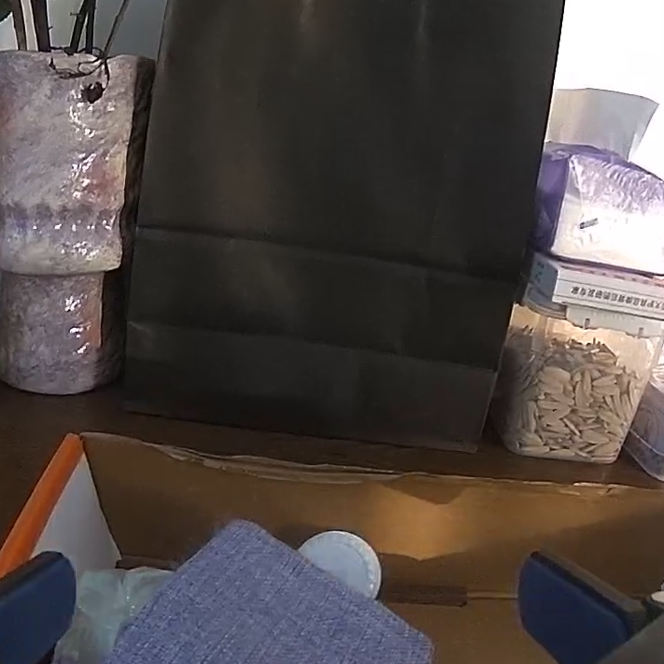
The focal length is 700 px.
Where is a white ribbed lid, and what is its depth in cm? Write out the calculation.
Position in the image: (346, 559)
Endpoints: (314, 536), (381, 579)
Size in the image = sqrt((381 - 314)**2 + (579 - 536)**2) = 80 px
Physical size ~ 3.5 cm
Depth = focal length * physical size / size in the image = 700 * 3.5 / 80 = 30.6 cm
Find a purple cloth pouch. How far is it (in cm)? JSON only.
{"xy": [257, 651], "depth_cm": 21.3}
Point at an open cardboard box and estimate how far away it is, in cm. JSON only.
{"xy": [397, 501], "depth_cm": 30.6}
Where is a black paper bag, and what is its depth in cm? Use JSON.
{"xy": [341, 193], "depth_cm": 42.9}
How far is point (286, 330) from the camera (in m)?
0.46
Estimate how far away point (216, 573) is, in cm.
23.8
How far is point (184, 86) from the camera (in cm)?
40.5
